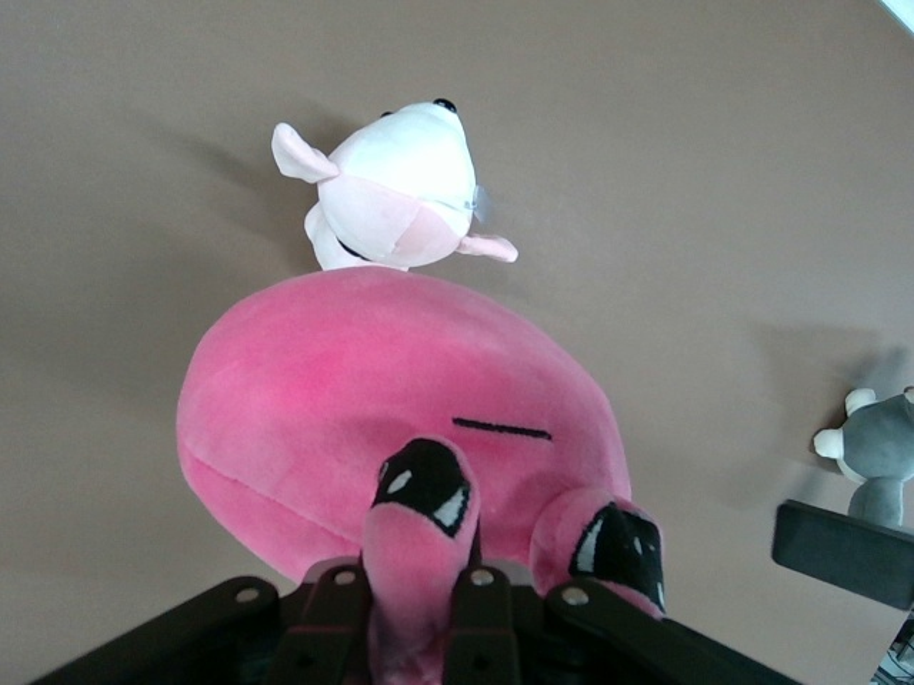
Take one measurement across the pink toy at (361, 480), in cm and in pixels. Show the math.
True size ≈ 13.8 cm
Opposite edges: (221, 522), (609, 408)
Apparent size = √((609 - 221)² + (522 - 408)²) = 404 px
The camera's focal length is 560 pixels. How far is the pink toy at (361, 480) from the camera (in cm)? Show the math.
Distance from the camera = focal length × true size / apparent size = 560 × 13.8 / 404 = 19.1 cm
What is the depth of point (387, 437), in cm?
17.3
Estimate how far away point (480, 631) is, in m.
0.095
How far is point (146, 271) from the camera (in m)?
0.445
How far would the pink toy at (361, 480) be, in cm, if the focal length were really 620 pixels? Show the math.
Distance from the camera = focal length × true size / apparent size = 620 × 13.8 / 404 = 21.2 cm
